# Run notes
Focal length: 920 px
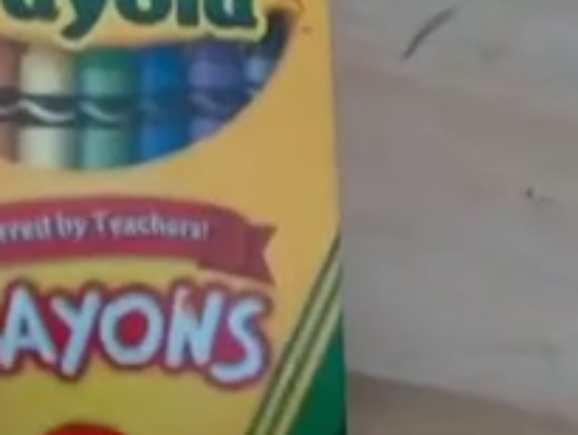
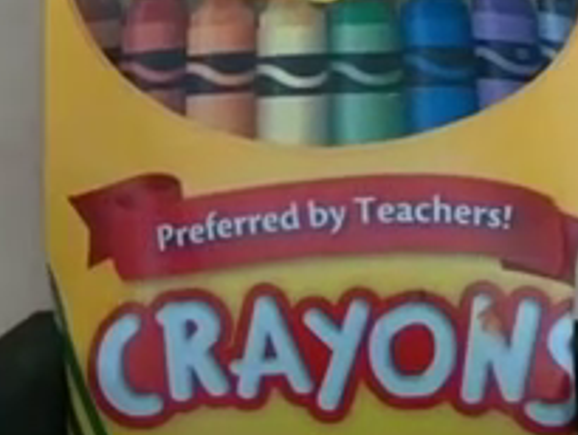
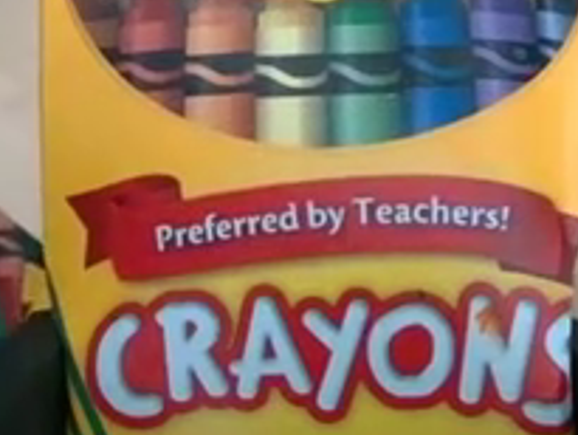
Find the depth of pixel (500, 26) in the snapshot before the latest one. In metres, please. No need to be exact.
0.10
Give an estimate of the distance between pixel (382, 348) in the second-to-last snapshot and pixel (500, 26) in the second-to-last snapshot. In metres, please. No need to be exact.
0.04
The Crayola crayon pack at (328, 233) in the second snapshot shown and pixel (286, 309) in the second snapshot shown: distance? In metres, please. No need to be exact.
0.01
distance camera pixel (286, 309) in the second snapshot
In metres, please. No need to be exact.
0.10
